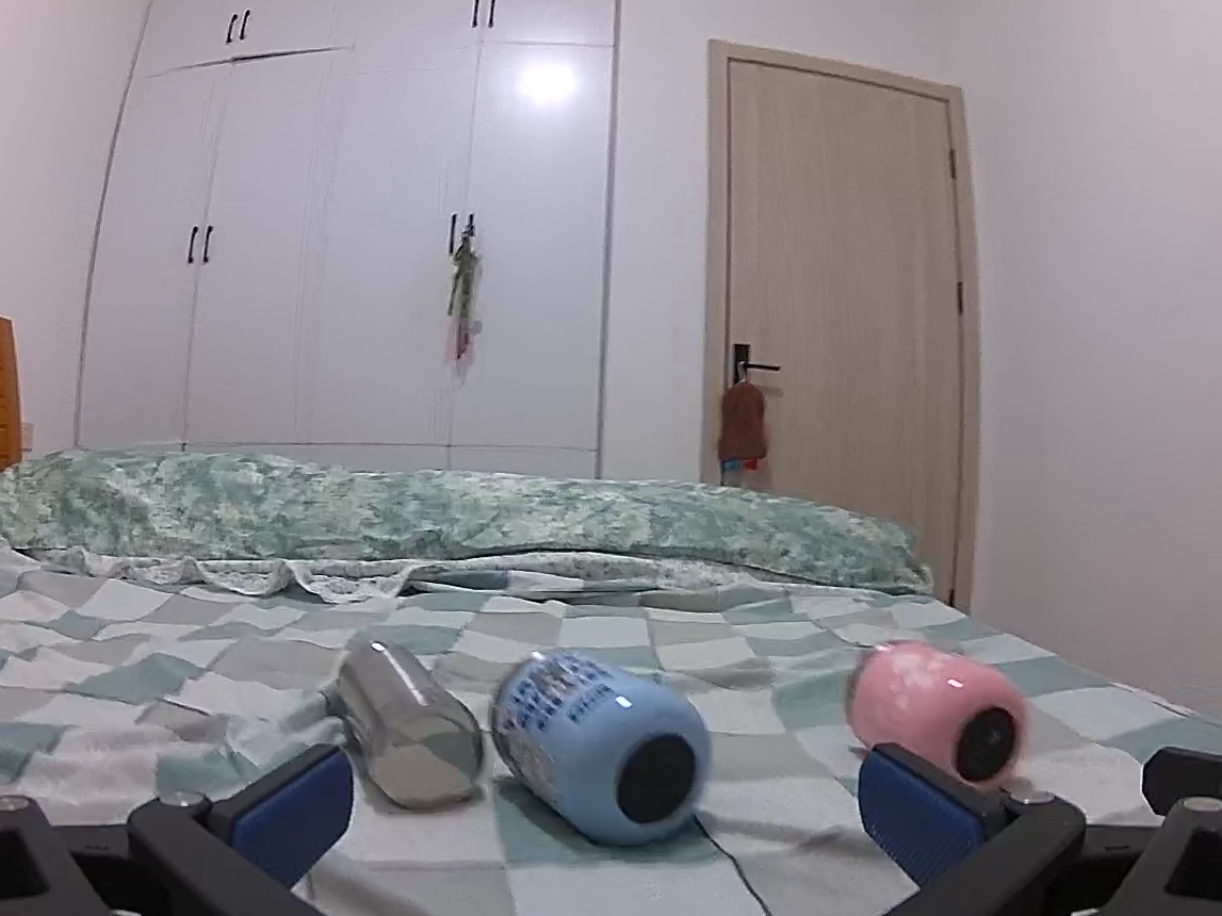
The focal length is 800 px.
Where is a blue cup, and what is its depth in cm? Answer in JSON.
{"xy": [602, 745], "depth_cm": 34.9}
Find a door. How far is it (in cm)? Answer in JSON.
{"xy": [847, 313], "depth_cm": 229.6}
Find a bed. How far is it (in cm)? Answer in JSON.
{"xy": [80, 665], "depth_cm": 58.1}
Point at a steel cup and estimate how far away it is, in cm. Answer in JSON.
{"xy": [410, 739], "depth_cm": 39.5}
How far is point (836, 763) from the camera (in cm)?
46.8
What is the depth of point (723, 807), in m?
0.387
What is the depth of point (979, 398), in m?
2.359
